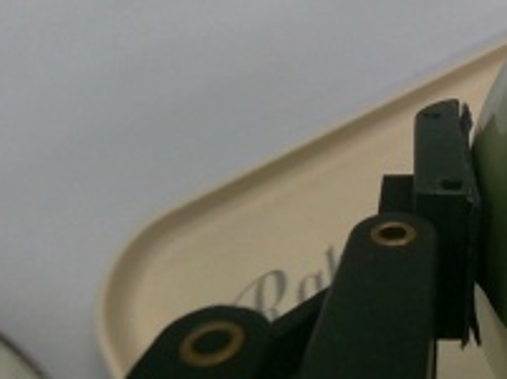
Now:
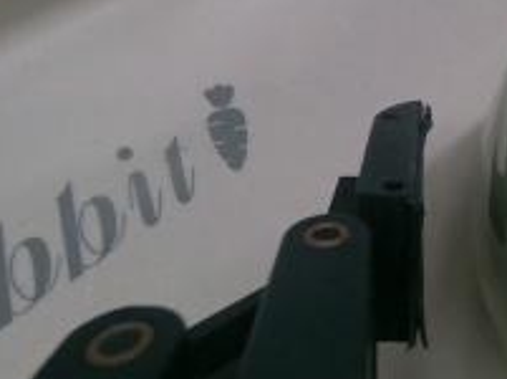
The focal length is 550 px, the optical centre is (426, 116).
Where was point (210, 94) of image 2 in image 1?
hidden
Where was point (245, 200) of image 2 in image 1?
hidden
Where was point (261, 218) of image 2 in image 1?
hidden
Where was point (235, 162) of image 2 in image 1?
hidden
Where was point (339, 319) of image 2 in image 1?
on the gripper
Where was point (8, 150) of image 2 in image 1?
[334, 209]
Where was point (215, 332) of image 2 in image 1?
on the gripper
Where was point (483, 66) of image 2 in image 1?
out of view
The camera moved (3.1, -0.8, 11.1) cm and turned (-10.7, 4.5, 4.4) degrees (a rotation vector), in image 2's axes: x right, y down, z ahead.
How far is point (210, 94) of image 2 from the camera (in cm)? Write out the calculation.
Match in image 1: hidden, so can't triangulate
Depth by eye ≈ 12.4 cm
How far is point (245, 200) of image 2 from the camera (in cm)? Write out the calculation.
Match in image 1: hidden, so can't triangulate
Depth by eye ≈ 11.9 cm
